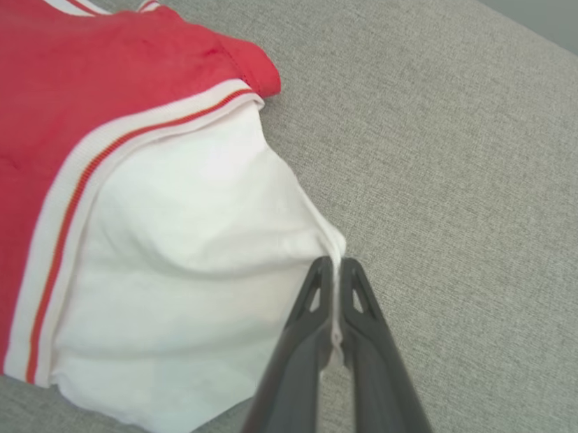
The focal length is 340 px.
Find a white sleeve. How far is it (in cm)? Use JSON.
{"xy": [175, 263], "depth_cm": 11.9}
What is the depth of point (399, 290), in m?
0.17
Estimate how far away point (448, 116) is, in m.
0.21
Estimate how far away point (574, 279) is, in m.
0.19
